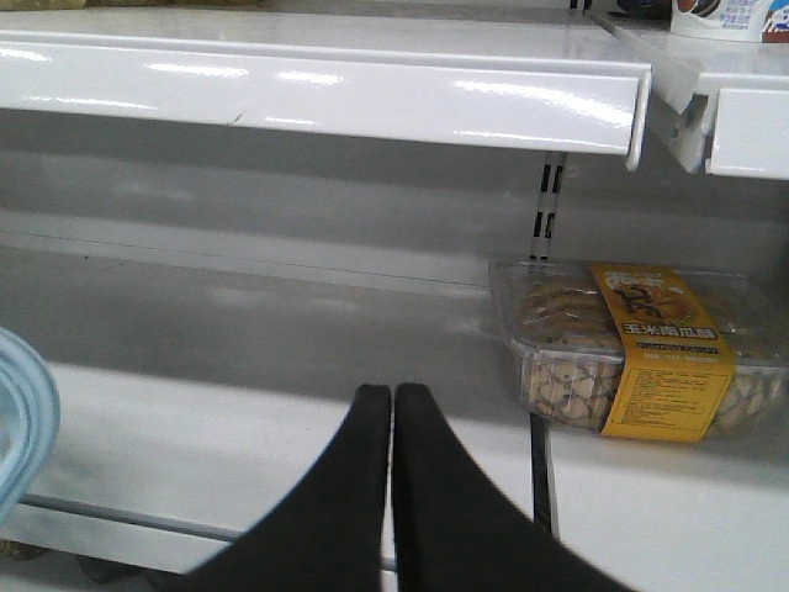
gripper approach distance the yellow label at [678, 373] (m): 0.265
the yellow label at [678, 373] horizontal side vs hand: right
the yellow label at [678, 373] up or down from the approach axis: down
